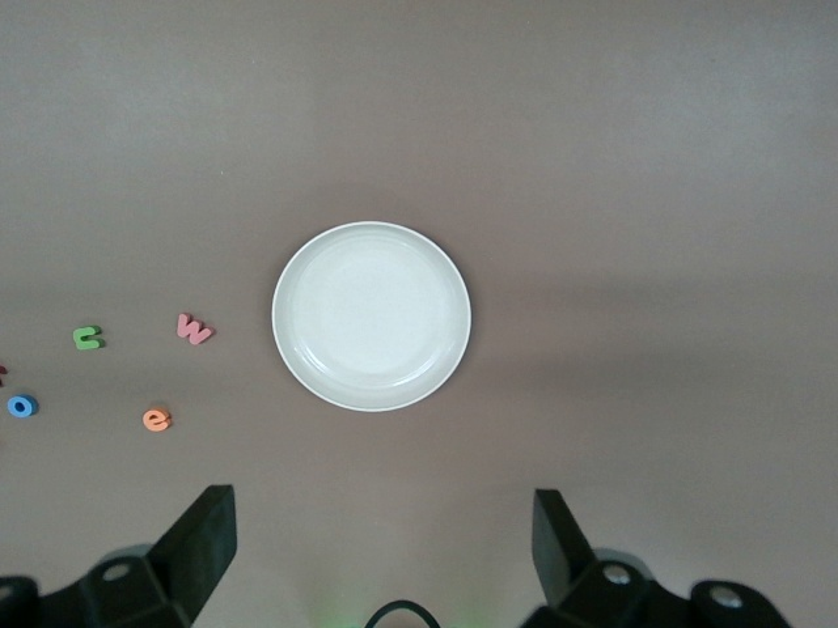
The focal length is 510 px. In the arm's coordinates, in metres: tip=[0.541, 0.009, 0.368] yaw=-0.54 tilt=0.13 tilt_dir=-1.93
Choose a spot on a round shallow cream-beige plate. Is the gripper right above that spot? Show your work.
Round shallow cream-beige plate: pixel (371, 300)
Where the gripper would land: (399, 288)
Gap right in the image ≈ -0.029 m
Gap up in the image ≈ -0.013 m
Image right, in the arm's axes = (cos(yaw), sin(yaw)) = (cos(-0.54), sin(-0.54)) = (0.858, -0.514)
Image up, in the arm's axes = (-sin(yaw), cos(yaw)) = (0.514, 0.858)
Move = gap right × image right + gap up × image up = -0.029 × (0.858, -0.514) + (-0.013) × (0.514, 0.858) = (-0.032, 0.004) m
New position = tip + move = (0.541, 0.009) + (-0.032, 0.004) = (0.509, 0.013) m
Distance to move = √((-0.032)² + 0.004²) = 0.032 m
Lined up (within 0.02 m)? 0.032 ≥ 0.02, so no
